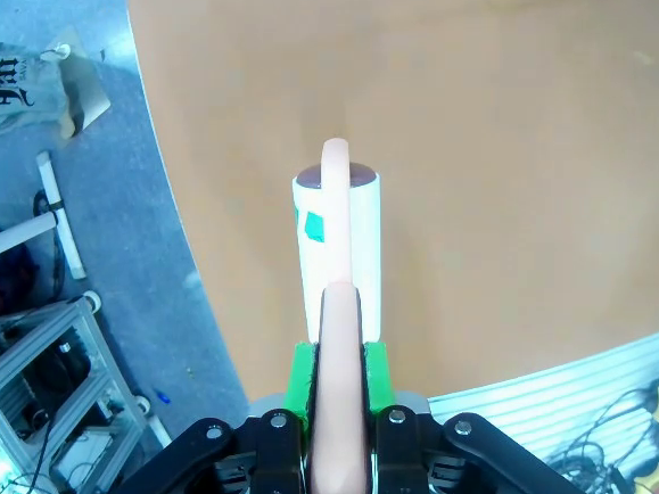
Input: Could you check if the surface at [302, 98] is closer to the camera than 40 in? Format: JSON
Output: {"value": true}
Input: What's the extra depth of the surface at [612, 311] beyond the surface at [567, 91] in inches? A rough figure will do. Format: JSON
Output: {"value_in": 3}
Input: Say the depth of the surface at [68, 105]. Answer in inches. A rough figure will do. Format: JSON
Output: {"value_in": 46}
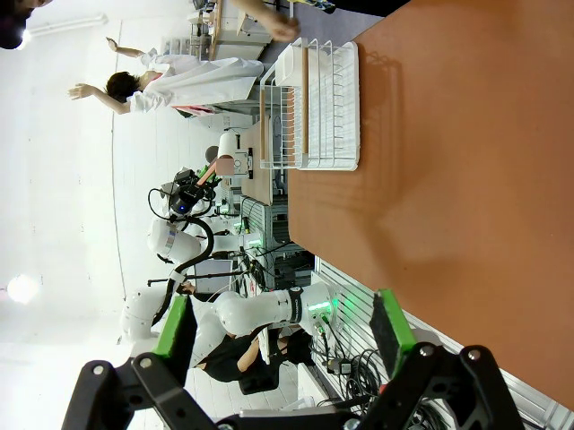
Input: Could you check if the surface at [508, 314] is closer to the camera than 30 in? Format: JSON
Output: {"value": true}
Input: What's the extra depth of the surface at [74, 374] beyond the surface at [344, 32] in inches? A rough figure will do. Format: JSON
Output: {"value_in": 21}
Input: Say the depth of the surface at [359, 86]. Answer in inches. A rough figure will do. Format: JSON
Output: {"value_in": 29}
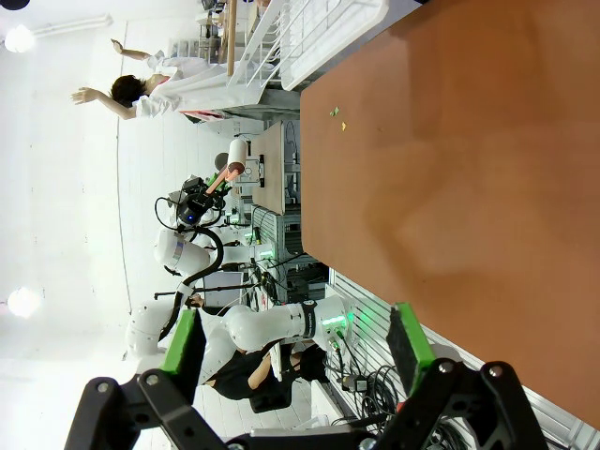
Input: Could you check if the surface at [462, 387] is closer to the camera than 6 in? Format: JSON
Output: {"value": true}
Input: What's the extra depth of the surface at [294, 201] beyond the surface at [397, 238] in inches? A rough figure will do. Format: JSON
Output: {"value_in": 59}
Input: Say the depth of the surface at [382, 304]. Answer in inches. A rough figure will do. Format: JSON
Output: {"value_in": 36}
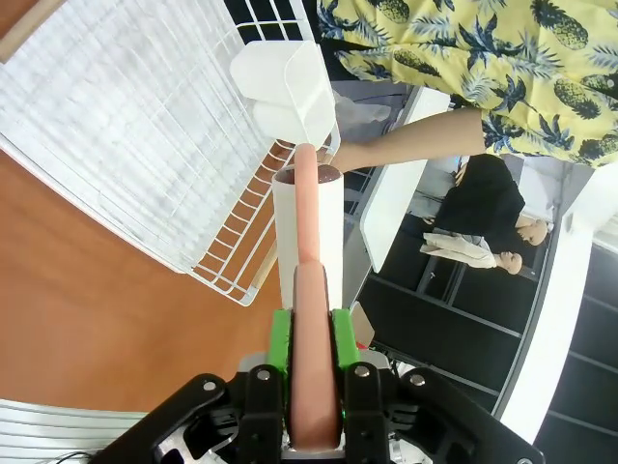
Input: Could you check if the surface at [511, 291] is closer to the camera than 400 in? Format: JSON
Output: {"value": true}
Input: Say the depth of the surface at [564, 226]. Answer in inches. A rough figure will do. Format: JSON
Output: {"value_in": 166}
